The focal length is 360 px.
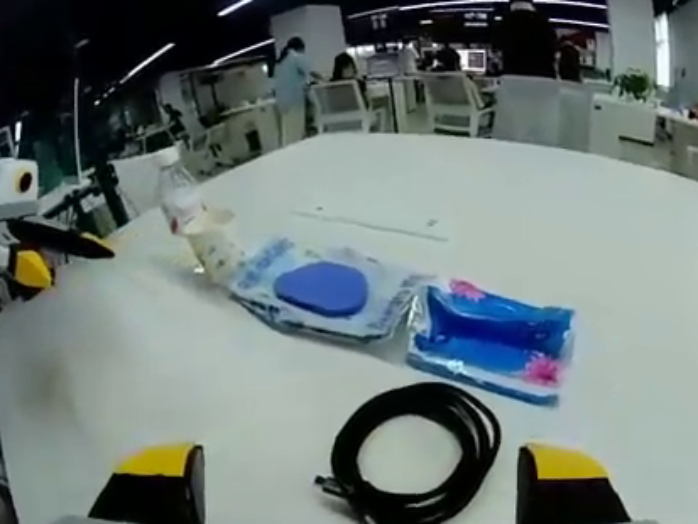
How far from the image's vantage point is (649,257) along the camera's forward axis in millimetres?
342

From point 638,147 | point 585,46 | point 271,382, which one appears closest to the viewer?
point 271,382

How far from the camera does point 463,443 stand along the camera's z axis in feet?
0.66

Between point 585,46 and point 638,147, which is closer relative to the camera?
point 638,147

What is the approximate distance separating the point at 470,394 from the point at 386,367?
76 millimetres

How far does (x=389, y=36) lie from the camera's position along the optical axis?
304.5cm

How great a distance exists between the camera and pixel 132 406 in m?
0.27

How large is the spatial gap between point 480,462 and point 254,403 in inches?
7.00

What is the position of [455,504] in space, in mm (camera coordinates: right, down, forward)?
(61, 137, 162)

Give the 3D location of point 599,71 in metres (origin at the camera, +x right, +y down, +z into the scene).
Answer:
(3.611, -2.886, 3.718)

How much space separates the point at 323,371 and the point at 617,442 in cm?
24.0

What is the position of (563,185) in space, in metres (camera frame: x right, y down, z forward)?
(0.398, -0.151, 0.571)

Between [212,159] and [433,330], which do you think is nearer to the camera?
[433,330]

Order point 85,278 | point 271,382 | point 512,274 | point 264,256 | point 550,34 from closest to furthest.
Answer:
point 271,382 → point 512,274 → point 264,256 → point 85,278 → point 550,34

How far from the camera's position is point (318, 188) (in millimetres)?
698

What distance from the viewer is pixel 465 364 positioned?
0.26 m

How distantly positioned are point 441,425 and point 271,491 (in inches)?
4.93

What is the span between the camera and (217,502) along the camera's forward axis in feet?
0.61

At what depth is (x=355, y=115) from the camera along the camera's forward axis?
2953mm

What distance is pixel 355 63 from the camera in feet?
9.33

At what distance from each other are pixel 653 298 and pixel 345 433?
0.35m

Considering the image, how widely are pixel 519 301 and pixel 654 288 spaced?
18.2cm

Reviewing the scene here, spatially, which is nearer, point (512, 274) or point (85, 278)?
point (512, 274)
